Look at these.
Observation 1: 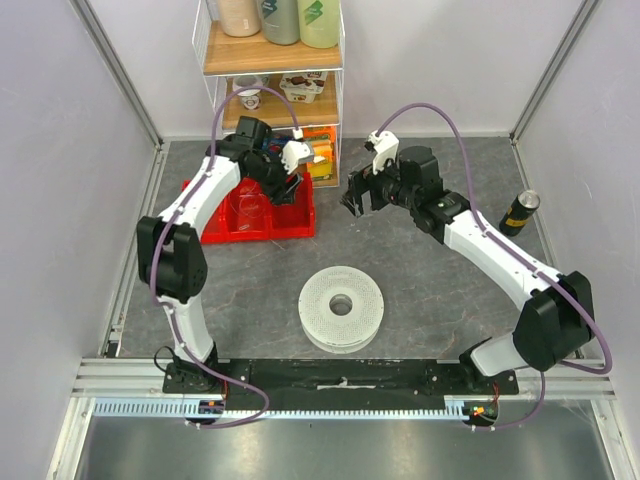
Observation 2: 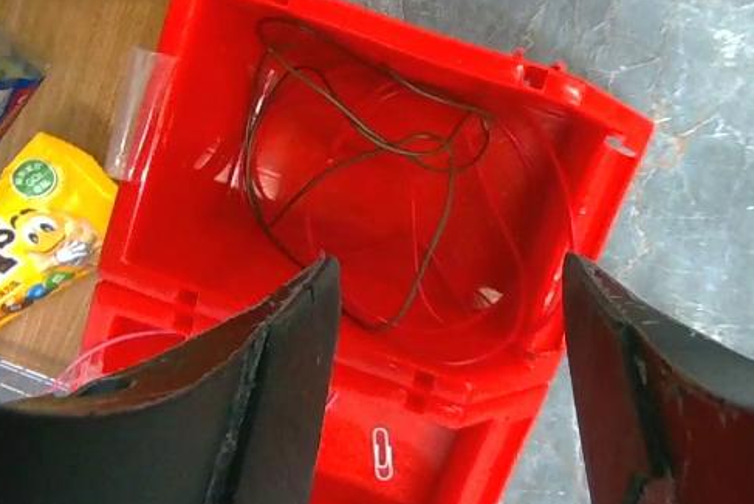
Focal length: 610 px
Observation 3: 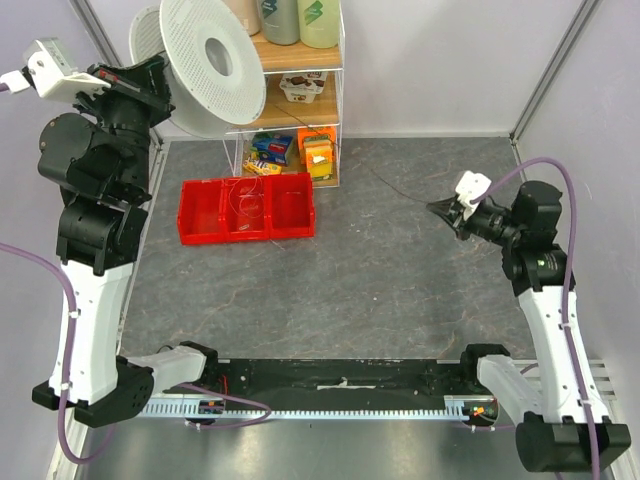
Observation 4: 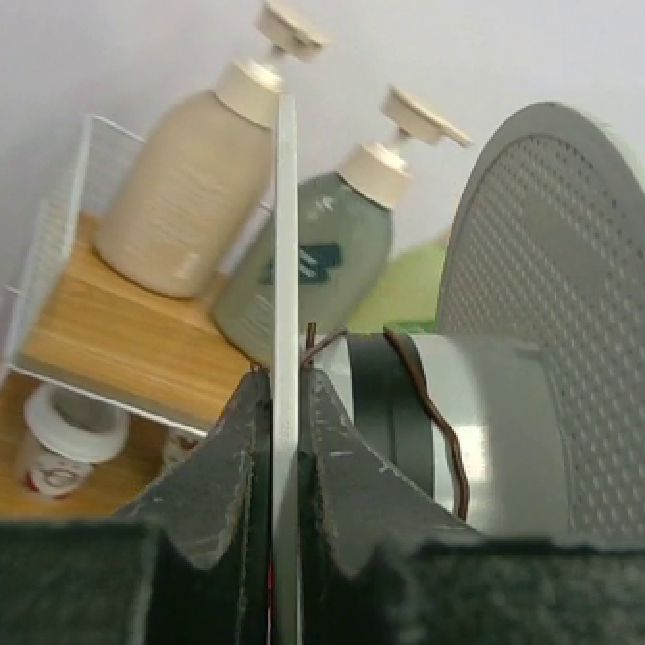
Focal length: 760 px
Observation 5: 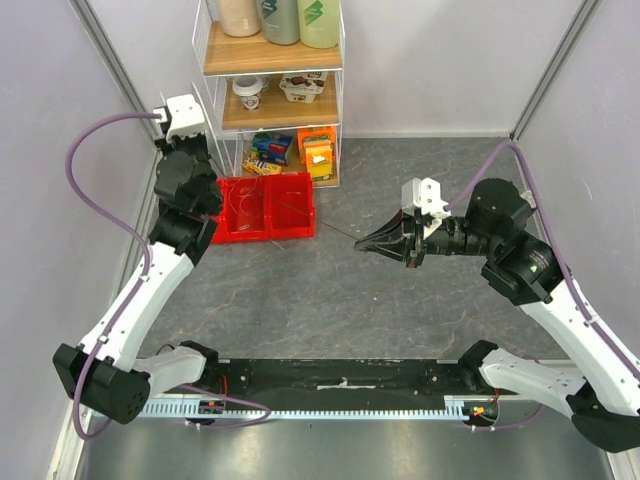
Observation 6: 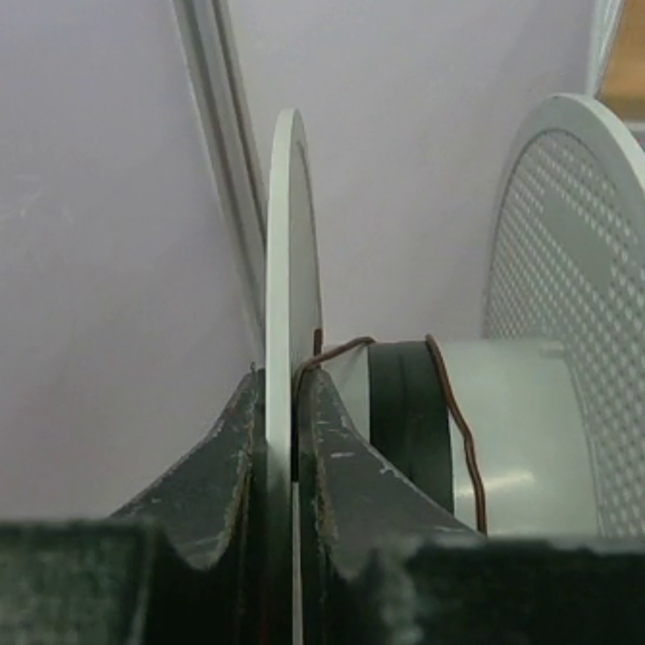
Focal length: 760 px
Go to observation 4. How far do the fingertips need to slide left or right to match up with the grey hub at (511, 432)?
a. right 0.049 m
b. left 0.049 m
a.

